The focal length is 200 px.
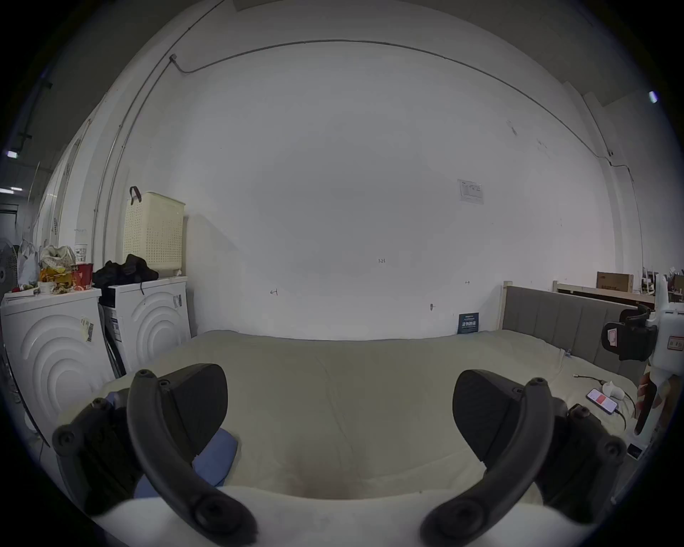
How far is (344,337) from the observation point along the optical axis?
1.194 meters

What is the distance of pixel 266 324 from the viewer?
118.9 centimetres

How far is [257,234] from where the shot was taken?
1.162 metres

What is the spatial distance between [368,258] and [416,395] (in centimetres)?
79.3

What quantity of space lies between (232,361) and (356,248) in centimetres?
88.6

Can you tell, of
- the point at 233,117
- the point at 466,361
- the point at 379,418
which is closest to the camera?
the point at 379,418

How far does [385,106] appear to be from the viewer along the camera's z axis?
111.4 centimetres

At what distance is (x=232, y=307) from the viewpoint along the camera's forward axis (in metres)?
1.183

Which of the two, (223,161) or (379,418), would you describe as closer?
(379,418)

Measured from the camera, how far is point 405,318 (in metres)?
1.194

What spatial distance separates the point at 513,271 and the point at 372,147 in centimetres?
137.6

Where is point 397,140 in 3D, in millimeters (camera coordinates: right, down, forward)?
(367, -901, 1132)

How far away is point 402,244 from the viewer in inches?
46.15

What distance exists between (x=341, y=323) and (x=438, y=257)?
728 millimetres

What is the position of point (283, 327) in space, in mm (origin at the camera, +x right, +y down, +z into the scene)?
(-365, 331, 1191)

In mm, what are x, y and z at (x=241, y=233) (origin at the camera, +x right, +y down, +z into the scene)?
(-636, -260, 1160)

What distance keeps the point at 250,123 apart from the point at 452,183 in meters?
1.512

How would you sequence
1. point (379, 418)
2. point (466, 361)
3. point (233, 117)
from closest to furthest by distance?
point (379, 418)
point (466, 361)
point (233, 117)

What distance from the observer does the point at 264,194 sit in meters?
1.149

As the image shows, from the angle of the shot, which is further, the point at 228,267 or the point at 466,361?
the point at 228,267

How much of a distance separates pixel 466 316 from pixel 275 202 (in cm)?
145.9

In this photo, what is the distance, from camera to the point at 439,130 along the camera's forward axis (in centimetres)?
112.1

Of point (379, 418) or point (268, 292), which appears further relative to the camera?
point (268, 292)
